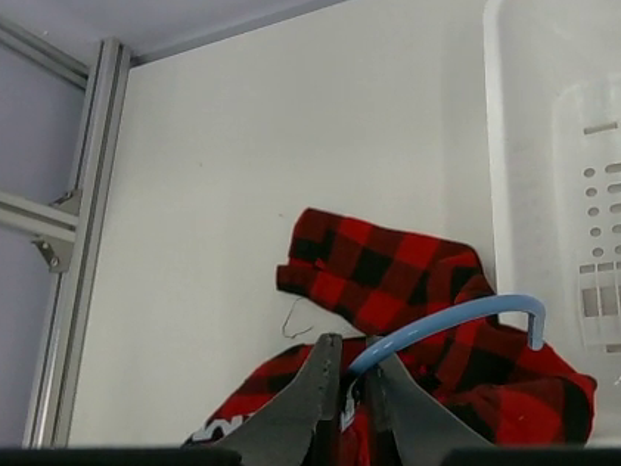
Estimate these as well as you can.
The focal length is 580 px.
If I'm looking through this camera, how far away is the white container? around 47 centimetres
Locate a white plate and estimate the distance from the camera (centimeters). no white plate in this image
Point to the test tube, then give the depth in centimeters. not found
